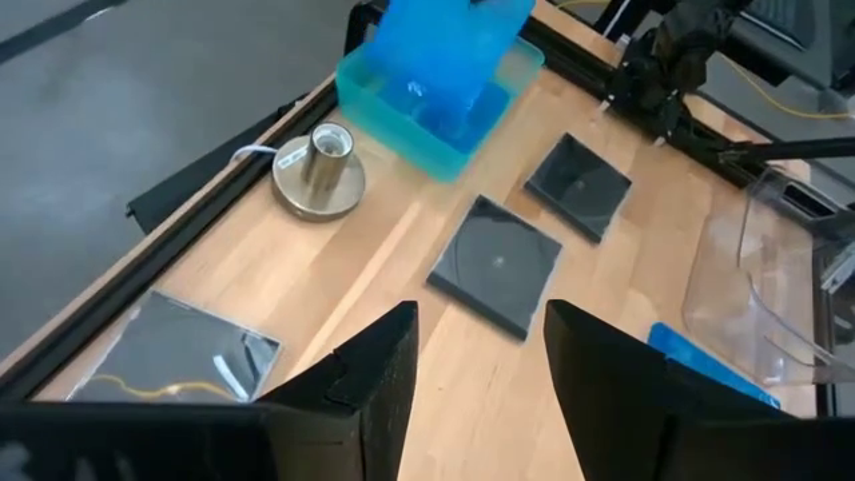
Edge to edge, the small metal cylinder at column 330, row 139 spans 4 cm.
